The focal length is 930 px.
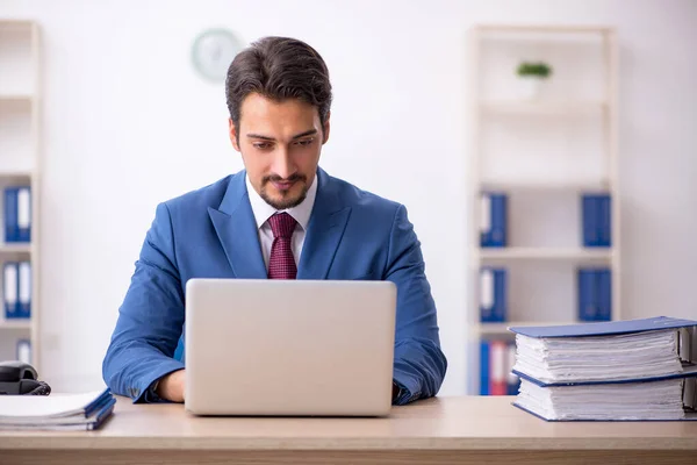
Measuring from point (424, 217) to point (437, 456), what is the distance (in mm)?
3439

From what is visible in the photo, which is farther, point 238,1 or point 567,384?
point 238,1

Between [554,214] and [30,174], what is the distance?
2.69m

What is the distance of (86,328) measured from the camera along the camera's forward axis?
4750 mm

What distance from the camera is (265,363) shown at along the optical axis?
1467 millimetres

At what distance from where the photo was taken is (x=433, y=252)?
4.86 meters

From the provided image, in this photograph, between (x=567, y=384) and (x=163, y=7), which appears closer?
(x=567, y=384)

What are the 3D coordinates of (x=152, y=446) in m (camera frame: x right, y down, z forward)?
(-0.29, 0.32, 1.38)

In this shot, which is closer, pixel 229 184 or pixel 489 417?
pixel 489 417

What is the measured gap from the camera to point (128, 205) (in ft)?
15.6

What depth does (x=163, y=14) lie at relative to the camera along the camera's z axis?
4.77 meters

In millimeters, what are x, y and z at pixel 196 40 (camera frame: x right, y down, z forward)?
(-772, -980, 4738)

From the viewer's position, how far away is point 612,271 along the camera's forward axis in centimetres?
473

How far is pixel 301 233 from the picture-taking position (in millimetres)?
2162

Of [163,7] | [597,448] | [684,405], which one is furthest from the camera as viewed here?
[163,7]

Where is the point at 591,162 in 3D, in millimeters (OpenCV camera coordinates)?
(1299, -375, 4965)

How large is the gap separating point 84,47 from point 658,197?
312cm

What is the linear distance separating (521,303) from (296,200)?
310cm

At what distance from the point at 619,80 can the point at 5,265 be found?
3303 millimetres

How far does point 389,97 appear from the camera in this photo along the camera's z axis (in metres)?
4.85

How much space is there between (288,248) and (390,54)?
2.90 metres

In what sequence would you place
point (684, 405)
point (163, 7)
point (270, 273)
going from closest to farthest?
point (684, 405) < point (270, 273) < point (163, 7)

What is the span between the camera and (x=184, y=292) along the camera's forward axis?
2.12 m
